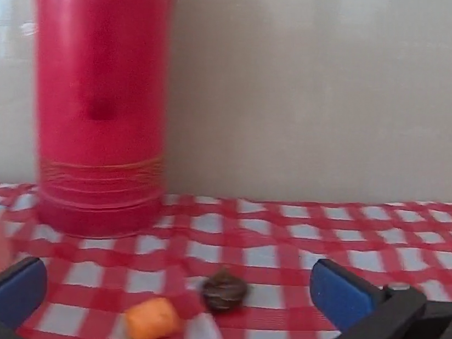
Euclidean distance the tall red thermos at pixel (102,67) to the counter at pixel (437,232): 432 millimeters.
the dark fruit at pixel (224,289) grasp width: 35 millimeters.
